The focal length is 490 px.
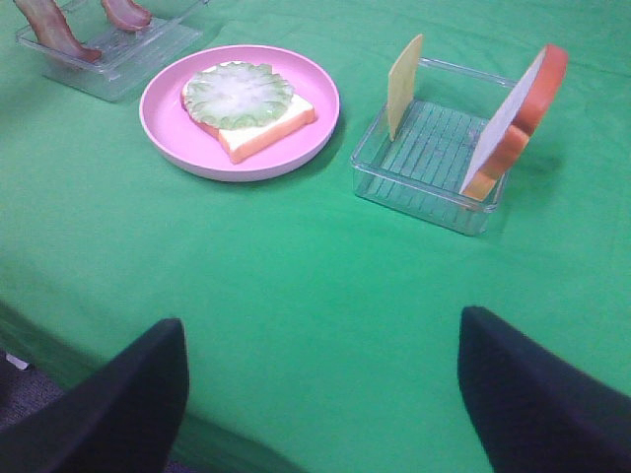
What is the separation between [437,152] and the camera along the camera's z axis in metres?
0.509

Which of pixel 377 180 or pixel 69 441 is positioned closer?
pixel 69 441

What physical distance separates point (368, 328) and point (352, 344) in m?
0.018

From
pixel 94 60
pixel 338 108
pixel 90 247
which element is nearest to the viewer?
pixel 90 247

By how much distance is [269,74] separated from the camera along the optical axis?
1.811 ft

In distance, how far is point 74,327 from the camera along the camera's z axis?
14.82 inches

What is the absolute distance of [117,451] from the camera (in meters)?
0.081

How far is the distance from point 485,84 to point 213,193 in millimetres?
351

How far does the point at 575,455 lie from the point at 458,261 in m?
0.359

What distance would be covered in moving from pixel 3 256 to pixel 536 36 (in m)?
0.662

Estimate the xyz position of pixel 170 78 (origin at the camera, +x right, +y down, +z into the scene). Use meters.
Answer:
(-0.159, -0.154, 0.542)

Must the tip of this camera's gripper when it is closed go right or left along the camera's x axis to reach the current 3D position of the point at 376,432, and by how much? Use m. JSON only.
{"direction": "right", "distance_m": 0.040}

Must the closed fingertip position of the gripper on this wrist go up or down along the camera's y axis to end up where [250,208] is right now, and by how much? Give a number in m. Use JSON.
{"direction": "up", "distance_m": 0.041}

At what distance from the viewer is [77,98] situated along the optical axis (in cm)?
54.4

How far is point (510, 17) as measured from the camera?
0.690m

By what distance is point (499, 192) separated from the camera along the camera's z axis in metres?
0.426

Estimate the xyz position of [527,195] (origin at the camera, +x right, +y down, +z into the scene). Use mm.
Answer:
(203, -22, 474)

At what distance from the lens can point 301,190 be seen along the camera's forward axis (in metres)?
0.469

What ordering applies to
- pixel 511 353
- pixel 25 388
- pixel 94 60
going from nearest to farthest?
1. pixel 511 353
2. pixel 94 60
3. pixel 25 388

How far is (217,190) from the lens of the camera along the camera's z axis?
465 mm

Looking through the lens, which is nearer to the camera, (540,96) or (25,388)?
(540,96)

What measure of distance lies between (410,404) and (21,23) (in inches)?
25.65

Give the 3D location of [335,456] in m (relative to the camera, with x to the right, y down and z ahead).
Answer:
(0.013, 0.154, 0.321)

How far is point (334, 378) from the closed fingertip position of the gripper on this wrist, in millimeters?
247

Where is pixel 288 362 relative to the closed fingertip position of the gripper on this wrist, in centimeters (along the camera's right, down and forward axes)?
(-2.0, 7.3, 23.9)

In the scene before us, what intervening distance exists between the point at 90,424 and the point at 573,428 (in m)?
0.071

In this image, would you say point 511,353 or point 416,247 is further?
point 416,247
